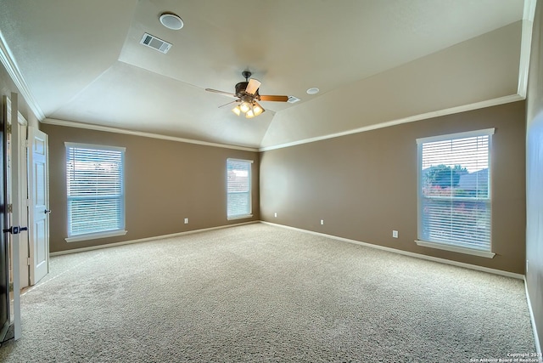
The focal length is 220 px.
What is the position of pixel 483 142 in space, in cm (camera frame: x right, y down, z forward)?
(330, -61, 340)

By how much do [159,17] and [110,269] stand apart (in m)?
3.61

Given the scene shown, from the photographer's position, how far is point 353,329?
204cm

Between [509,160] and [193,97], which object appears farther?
[193,97]

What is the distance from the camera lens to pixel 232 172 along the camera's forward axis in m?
6.90

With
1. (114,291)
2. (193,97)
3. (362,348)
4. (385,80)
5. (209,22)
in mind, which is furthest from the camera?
(193,97)

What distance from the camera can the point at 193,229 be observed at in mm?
5957

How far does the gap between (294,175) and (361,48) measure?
3.94 m

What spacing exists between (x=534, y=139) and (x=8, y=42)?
488cm

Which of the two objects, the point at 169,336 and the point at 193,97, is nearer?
the point at 169,336

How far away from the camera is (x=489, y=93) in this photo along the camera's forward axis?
3.18 metres

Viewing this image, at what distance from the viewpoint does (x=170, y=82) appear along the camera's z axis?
12.8 feet

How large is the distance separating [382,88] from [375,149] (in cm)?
131

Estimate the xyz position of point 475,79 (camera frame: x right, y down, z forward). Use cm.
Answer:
(288, -143, 307)

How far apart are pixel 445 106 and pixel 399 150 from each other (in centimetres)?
100

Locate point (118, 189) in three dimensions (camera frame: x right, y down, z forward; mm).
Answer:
(-3416, 170, 4867)

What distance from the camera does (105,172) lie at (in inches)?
185

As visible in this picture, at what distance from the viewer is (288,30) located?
244 centimetres

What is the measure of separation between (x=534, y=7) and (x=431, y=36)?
0.78 m

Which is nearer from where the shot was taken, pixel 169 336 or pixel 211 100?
pixel 169 336

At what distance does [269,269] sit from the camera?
3.49m

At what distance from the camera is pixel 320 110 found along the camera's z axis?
4832 millimetres

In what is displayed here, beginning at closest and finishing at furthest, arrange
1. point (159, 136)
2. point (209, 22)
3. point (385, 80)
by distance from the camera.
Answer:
point (209, 22) → point (385, 80) → point (159, 136)
